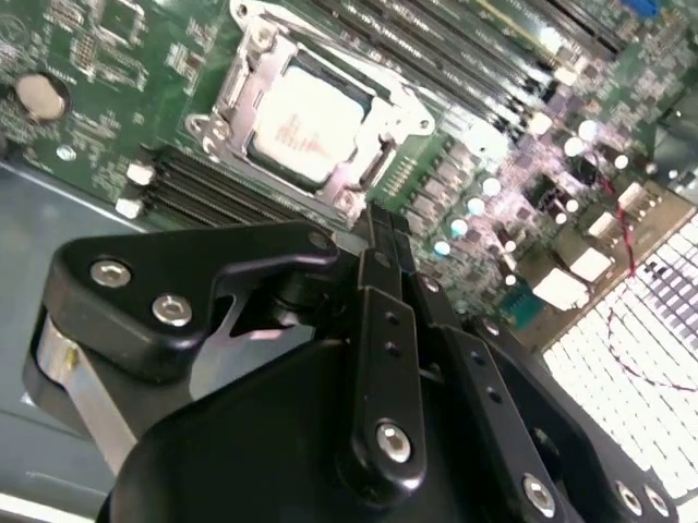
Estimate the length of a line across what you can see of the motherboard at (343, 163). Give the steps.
Real span ≈ 31.7 cm
Opposite edges: (29, 163), (663, 163)
Apparent span = 663 - 29 = 634 px
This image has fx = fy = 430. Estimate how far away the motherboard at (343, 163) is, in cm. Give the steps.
Depth = focal length · real span / apparent span = 430 · 31.7 / 634 = 21.5 cm
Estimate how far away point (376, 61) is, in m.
0.191
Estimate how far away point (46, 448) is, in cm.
13.0
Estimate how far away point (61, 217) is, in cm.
20.8
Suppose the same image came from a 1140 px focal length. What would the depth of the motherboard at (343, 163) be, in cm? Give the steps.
Depth = focal length · real span / apparent span = 1140 · 31.7 / 634 = 57.0 cm
